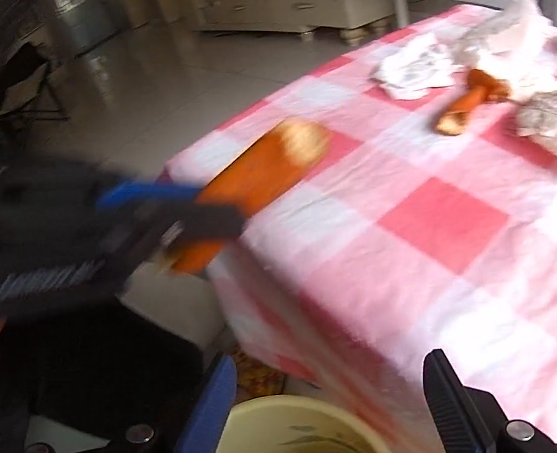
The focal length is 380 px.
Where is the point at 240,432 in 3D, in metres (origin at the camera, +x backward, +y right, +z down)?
(-0.315, -0.041, 0.190)

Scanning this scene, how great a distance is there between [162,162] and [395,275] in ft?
4.004

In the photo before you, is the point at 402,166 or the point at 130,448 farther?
the point at 402,166

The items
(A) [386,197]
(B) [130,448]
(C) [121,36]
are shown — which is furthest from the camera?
(C) [121,36]

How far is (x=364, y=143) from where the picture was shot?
25.0cm

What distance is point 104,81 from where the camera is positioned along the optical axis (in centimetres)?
258.9

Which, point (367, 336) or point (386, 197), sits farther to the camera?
point (386, 197)

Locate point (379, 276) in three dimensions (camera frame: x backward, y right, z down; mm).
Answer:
(-173, 48, 23)

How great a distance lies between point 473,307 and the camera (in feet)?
0.481

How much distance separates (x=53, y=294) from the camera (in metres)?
0.088

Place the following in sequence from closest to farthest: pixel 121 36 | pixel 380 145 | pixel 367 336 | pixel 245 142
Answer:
pixel 367 336 < pixel 380 145 < pixel 245 142 < pixel 121 36

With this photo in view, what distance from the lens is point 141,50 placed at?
9.532 ft

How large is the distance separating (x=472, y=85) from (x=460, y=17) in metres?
0.227

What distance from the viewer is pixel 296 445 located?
362 mm

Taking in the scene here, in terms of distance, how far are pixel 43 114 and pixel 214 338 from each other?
2761mm

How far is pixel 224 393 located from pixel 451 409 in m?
0.066

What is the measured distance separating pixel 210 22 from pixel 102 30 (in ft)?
10.408

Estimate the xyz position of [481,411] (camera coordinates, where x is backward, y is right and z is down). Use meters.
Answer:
(-0.073, 0.048, 0.044)

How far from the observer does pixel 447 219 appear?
0.185 metres

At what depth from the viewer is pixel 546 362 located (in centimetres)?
11.7

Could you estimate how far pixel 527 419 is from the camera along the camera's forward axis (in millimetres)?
105

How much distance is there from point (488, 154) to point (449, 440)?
194 mm
